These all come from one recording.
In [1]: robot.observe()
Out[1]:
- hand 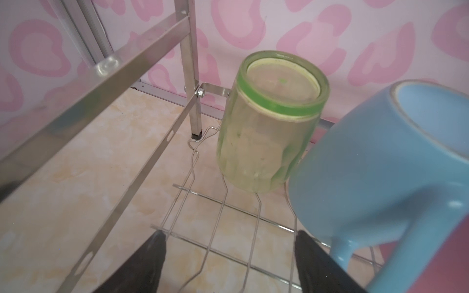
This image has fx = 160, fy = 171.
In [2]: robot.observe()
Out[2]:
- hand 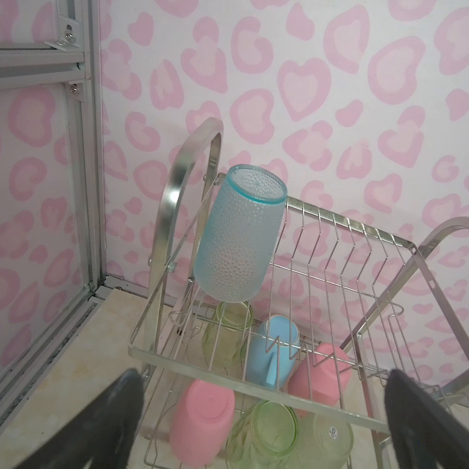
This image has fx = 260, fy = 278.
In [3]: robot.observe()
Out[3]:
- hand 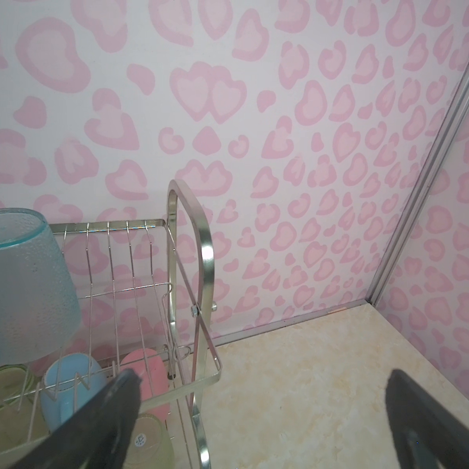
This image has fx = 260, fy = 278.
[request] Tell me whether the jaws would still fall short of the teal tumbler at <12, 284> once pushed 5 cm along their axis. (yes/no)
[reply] Yes
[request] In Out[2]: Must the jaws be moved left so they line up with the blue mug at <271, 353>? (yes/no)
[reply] No
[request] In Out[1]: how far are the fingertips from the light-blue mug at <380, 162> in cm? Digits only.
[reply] 8.9
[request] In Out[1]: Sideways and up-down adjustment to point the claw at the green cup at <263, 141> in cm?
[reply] right: 2.7, up: 3.8
